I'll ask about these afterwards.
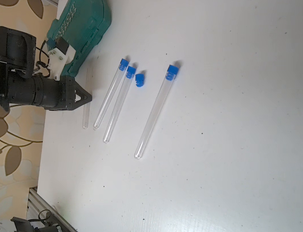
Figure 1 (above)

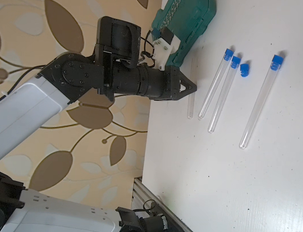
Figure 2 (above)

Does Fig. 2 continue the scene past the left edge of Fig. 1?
yes

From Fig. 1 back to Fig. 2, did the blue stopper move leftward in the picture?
no

